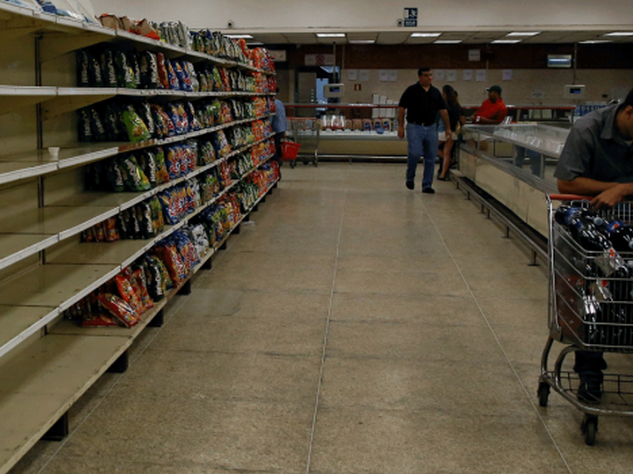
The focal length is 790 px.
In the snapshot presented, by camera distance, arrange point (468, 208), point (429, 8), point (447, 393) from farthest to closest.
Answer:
point (429, 8)
point (468, 208)
point (447, 393)

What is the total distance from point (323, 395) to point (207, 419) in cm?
60

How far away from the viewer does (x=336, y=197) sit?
1036 centimetres

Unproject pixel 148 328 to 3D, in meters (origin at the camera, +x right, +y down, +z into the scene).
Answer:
(-0.98, 0.53, 4.58)

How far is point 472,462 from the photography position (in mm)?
3139

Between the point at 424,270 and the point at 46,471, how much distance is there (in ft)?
12.8

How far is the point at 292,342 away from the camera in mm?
4505

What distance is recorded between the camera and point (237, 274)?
6.04 meters

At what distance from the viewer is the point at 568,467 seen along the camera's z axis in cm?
315

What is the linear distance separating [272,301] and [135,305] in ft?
4.55

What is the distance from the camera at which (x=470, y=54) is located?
691 inches

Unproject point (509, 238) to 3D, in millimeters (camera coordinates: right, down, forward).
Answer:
(1749, -8, 7603)

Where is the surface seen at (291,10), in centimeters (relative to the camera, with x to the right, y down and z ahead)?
(-45, -410, 1403)

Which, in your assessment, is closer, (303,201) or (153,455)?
(153,455)

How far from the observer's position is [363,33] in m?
14.5

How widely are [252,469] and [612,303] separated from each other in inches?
59.3

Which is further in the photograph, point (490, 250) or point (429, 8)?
point (429, 8)

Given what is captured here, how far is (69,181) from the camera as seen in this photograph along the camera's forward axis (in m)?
4.35

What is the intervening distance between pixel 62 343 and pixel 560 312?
2.21 m

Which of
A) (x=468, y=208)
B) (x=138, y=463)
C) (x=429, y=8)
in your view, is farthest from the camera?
(x=429, y=8)

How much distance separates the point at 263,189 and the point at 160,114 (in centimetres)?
486

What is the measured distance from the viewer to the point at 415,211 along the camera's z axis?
9324 millimetres

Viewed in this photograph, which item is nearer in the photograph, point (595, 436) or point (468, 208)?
point (595, 436)
